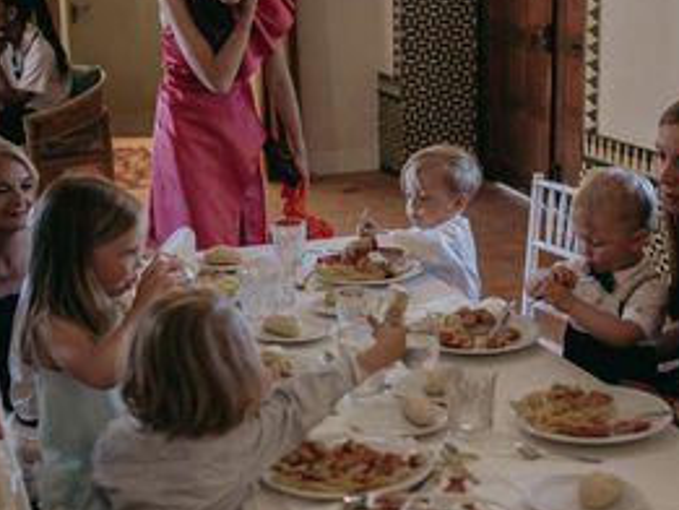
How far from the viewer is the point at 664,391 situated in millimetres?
2616

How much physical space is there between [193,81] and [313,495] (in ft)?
7.29

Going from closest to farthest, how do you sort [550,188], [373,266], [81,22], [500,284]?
1. [373,266]
2. [550,188]
3. [500,284]
4. [81,22]

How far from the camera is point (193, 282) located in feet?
9.31

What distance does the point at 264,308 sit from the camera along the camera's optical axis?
109 inches

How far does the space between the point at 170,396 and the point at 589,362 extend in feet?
3.78

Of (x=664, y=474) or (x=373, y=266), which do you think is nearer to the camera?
(x=664, y=474)

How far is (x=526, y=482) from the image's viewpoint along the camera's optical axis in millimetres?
1867

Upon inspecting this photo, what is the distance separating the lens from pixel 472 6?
798cm

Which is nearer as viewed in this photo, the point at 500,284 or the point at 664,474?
the point at 664,474

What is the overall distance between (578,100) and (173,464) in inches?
211

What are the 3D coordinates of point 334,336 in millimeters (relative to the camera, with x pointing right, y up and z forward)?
(-9, -170, 2617)

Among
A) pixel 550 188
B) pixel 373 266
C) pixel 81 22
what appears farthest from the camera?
pixel 81 22

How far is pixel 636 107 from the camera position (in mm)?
5673

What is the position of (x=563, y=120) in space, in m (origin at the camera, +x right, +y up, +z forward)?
(1.25, 0.75, 7.03)

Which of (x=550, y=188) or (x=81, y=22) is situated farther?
(x=81, y=22)

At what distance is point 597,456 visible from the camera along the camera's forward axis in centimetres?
195

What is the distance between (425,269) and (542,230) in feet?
2.25

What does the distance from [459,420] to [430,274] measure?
1045mm

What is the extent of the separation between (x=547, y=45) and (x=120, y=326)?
5.22m

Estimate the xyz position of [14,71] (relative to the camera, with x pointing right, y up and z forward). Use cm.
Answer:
(-144, 81, 589)

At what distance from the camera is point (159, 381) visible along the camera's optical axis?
1775 mm

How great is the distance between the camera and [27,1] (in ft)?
18.8
